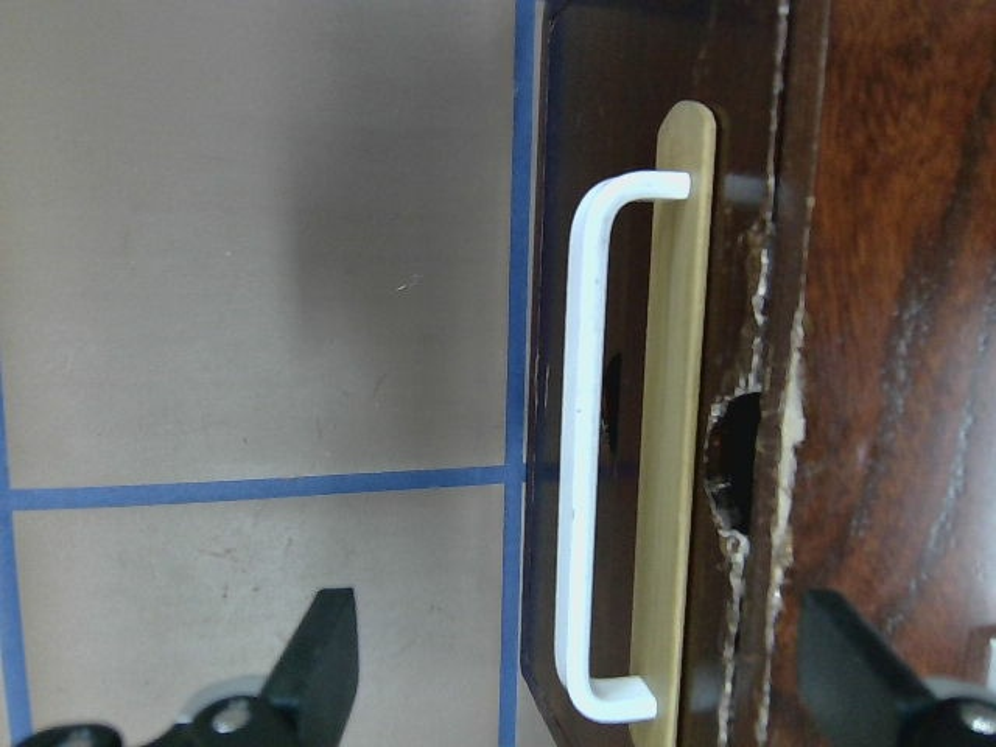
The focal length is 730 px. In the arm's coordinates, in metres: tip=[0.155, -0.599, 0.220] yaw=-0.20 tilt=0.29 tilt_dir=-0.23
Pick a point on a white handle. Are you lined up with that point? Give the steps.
White handle: at (620, 699)
Where the gripper would land: (420, 360)
Gap right in the picture ≈ 0.036 m
Gap up in the picture ≈ -0.078 m
Picture right, in the arm's axes = (cos(yaw), sin(yaw)) = (cos(-0.20), sin(-0.20)) = (0.980, -0.199)
Picture up, in the arm's axes = (-sin(yaw), cos(yaw)) = (0.199, 0.980)
Move = gap right × picture right + gap up × picture up = 0.036 × (0.980, -0.199) + (-0.078) × (0.199, 0.980) = (0.020, -0.084) m
Target = tip + move = (0.155, -0.599) + (0.020, -0.084) = (0.175, -0.683) m
Distance to move = √(0.020² + (-0.084)²) = 0.086 m
Lined up (within 0.02 m)? 0.086 ≥ 0.02, so no
